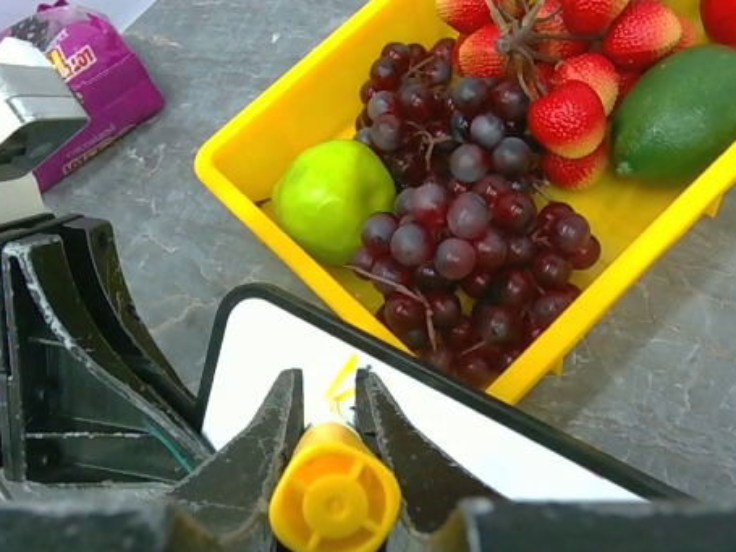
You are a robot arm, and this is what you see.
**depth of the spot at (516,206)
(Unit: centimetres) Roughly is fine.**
About 33 centimetres.

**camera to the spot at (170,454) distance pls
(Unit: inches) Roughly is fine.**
About 10 inches.

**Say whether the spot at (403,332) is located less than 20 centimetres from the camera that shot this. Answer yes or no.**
No.

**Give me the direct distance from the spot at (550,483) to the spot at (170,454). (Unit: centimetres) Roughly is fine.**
About 15 centimetres.

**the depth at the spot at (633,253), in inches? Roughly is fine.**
About 12 inches.

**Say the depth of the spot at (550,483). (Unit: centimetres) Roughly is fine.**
About 19 centimetres.

